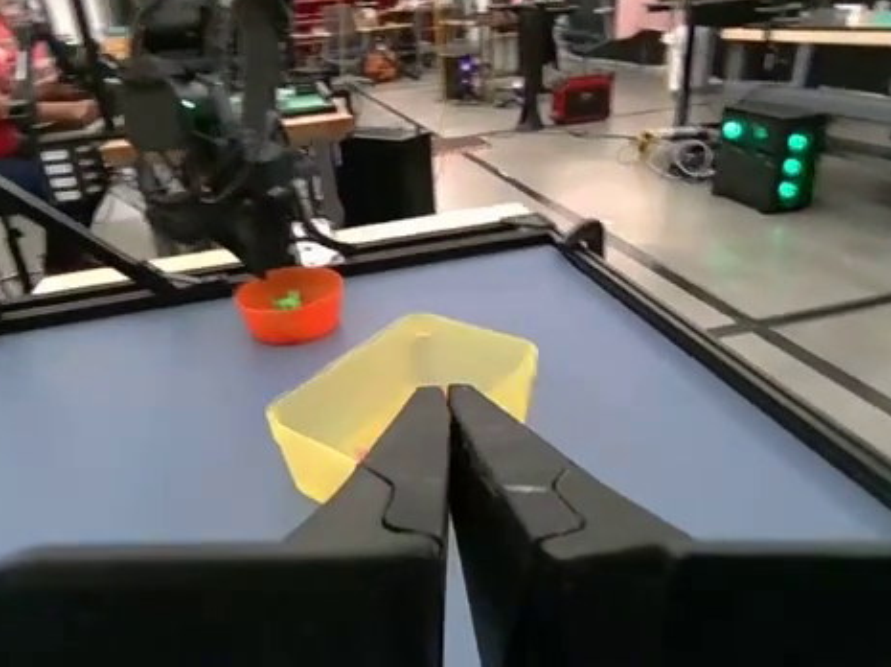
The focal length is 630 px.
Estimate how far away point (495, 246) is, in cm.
83.8
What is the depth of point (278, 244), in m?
0.676
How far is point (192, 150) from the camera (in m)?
0.560
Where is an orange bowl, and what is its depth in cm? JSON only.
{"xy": [280, 324], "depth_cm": 65.0}
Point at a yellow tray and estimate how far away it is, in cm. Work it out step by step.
Position in the image: (332, 416)
Edges: (280, 444), (528, 341)
Size in pixels = √((528 − 280)² + (444 − 341)²) = 269 px
True size ≈ 20.7 cm
Distance = focal length × true size ÷ size in pixels = 630 × 20.7 ÷ 269 = 48.5 cm
